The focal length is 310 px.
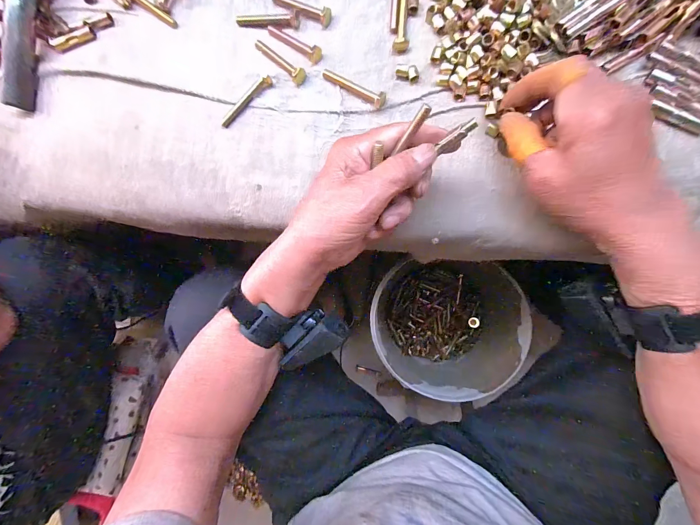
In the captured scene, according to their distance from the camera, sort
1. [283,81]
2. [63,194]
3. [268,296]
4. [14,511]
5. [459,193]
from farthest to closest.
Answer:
1. [14,511]
2. [63,194]
3. [283,81]
4. [459,193]
5. [268,296]

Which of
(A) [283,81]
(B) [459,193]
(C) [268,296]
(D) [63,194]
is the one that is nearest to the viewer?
(C) [268,296]

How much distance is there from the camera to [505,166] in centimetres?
26.1

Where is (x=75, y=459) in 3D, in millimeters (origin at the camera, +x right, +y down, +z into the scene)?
(-469, 336, 523)

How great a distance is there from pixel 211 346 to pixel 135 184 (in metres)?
0.20

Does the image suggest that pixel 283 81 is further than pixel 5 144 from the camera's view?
No

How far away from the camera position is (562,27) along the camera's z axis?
0.25 meters

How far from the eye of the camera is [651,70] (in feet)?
0.80

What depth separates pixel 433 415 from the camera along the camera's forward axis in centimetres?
71.2

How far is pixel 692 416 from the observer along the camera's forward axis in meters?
0.22

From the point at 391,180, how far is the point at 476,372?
24.88 inches

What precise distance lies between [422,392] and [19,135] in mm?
654

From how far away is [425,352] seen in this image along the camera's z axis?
2.333 feet

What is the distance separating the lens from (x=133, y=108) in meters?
0.32

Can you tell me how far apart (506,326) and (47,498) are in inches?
34.66

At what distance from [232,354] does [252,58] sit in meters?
0.28

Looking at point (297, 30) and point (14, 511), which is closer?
point (297, 30)

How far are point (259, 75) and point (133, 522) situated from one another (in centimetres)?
37.9

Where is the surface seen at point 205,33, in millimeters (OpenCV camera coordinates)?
(-150, -238, 319)

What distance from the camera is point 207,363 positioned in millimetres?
256

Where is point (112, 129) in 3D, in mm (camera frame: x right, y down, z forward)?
(-249, -140, 322)

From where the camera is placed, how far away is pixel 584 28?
0.818ft

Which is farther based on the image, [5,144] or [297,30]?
[5,144]
